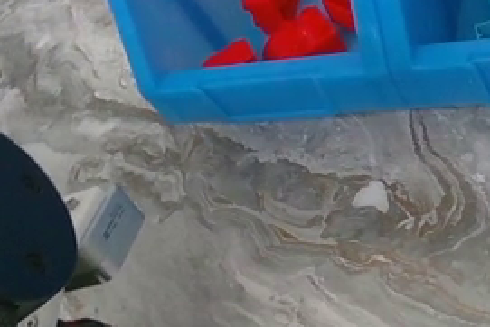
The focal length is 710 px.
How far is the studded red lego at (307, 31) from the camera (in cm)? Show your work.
True size ≈ 4.3 cm
Endpoints: (269, 36), (336, 29)
Size in the image = √((336 - 269)² + (36 - 29)²) = 67 px
Depth = focal length · true size / size in the image = 710 · 4.3 / 67 = 45.6 cm
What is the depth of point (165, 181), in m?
0.442
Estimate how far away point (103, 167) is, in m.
0.471
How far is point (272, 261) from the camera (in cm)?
38.0
